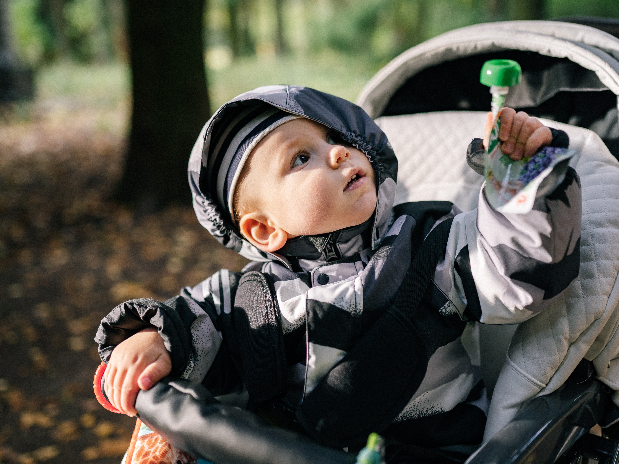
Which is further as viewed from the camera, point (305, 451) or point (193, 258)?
point (193, 258)

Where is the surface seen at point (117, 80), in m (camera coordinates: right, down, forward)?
(-5.66, -4.46, 16.06)

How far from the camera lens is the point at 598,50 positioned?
157 centimetres

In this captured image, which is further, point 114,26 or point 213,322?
point 114,26

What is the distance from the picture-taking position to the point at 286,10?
2508 cm

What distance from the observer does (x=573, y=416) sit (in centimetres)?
125

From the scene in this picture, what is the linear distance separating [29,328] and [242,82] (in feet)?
39.4

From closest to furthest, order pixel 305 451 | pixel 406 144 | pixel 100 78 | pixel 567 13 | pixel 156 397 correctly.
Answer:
1. pixel 305 451
2. pixel 156 397
3. pixel 406 144
4. pixel 567 13
5. pixel 100 78

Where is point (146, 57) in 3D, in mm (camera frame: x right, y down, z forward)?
(-1452, -1555, 4873)

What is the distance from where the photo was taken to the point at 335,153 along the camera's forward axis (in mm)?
1361

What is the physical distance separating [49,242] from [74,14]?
24594mm

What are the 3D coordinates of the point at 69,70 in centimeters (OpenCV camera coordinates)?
(-770, -518, 1751)

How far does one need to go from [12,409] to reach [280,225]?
7.48 ft

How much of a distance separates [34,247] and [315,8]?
1984 centimetres

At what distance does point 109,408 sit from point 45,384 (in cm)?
206

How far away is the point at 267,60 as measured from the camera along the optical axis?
746 inches

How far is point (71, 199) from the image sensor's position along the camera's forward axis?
18.4 feet

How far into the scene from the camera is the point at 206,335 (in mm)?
1422

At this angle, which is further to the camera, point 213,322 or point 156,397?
point 213,322

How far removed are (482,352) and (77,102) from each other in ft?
42.8

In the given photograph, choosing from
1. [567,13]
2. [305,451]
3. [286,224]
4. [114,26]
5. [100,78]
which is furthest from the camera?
[114,26]

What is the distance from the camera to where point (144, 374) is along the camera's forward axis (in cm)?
122

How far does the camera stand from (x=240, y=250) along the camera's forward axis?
1.64m
